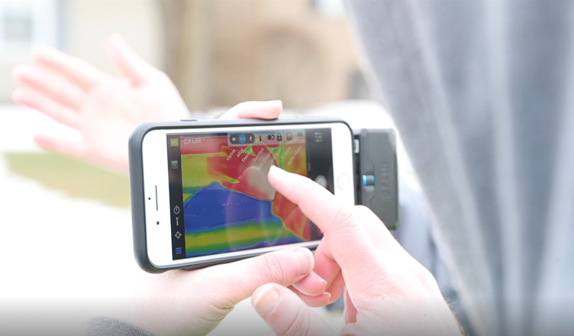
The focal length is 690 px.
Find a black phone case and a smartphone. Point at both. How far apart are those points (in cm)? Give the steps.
Black phone case: at (140, 179), depth ≈ 42.0 cm
Smartphone: at (229, 187), depth ≈ 44.3 cm
Difference in the image plane ≈ 5.3 cm
Depth difference = 44.3 − 42.0 = 2.3 cm
Straight-line distance = √(difference in the image plane² + depth difference²) = √(5.3² + 2.3²) = 5.8 cm
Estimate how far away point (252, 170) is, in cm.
45.1
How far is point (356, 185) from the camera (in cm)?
49.5
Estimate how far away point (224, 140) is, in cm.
44.5
